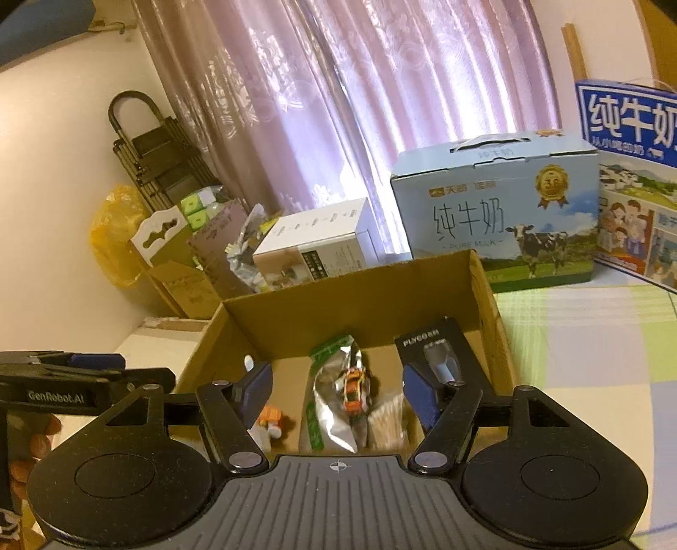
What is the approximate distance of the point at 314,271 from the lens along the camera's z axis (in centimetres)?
48.8

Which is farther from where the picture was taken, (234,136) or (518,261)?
(234,136)

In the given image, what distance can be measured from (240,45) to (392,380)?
1567 mm

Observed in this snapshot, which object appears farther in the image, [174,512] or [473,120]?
[473,120]

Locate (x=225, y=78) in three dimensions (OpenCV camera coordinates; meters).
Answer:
(-0.567, -1.083, 1.252)

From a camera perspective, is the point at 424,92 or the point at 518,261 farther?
the point at 424,92

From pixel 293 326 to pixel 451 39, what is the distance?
3.877 ft

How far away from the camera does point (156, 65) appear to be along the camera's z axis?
4.293 feet

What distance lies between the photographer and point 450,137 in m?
1.147

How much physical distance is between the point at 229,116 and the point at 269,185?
1.493 ft

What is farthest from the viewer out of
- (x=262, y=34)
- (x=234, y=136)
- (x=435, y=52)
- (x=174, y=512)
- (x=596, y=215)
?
(x=234, y=136)

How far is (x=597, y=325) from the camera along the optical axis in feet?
1.001

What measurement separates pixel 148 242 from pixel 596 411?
155.4 cm

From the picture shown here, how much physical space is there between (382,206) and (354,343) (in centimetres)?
112.9

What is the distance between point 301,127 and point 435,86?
64.3 cm

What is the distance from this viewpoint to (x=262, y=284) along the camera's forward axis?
1.088 metres

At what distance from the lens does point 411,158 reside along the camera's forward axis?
39.6 centimetres

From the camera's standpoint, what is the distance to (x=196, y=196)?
1256 mm

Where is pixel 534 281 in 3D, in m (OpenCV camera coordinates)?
(0.281, -0.017, 0.391)

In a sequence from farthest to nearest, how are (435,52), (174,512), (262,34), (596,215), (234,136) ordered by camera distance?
(234,136) → (262,34) → (435,52) → (596,215) → (174,512)

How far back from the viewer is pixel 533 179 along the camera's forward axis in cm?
30.2

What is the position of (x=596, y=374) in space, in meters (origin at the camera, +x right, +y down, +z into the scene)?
(0.295, 0.092, 0.262)

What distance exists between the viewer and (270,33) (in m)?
1.032
